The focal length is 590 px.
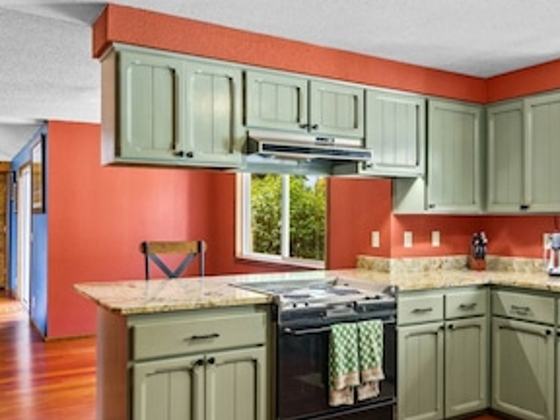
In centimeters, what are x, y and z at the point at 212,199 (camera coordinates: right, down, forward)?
(-75, -12, 695)

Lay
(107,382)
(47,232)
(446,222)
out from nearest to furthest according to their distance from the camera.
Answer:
(107,382)
(446,222)
(47,232)

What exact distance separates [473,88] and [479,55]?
0.56 meters

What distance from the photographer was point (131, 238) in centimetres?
665

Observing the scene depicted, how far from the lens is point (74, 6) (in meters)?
3.11

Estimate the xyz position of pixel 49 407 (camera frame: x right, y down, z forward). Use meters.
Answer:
(-1.54, 1.34, 4.16)

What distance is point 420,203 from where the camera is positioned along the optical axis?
3980 mm

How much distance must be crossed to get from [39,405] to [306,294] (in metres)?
2.25

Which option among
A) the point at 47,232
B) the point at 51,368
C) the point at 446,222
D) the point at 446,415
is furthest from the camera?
the point at 47,232

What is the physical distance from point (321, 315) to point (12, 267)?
8277 millimetres

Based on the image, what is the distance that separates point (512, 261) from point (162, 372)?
2707 millimetres

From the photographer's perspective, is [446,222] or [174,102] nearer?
[174,102]

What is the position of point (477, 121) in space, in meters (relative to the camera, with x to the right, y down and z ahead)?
(1.46, -0.65, 4.27)

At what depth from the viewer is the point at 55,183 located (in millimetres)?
6347

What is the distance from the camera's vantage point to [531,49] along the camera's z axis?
11.8 feet

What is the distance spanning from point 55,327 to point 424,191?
4.19 metres

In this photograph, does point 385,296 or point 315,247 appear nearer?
point 385,296

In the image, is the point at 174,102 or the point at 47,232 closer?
the point at 174,102

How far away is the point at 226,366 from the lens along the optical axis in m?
2.84

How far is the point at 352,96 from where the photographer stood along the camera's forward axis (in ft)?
12.3

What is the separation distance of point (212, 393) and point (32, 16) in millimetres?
2191

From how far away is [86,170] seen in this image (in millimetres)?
6478

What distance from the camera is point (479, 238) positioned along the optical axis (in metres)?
4.34
